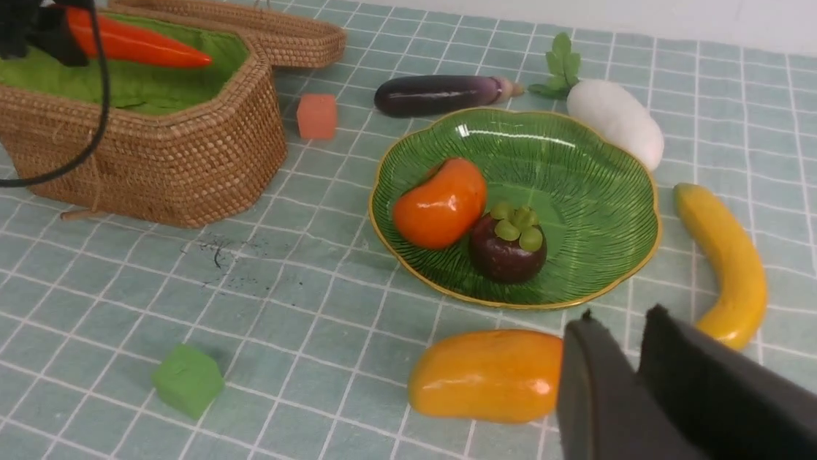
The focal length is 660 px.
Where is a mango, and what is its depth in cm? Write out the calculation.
Pixel: (488, 375)
Edges: (480, 420), (489, 330)
Size in the image = √((489 - 480)² + (420 - 330)²) = 90 px
True size ≈ 6.1 cm
Distance from the camera = focal length × true size / size in the image = 660 × 6.1 / 90 = 44.7 cm
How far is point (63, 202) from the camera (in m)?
0.671
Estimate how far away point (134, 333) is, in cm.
55.4
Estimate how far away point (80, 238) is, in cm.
63.5
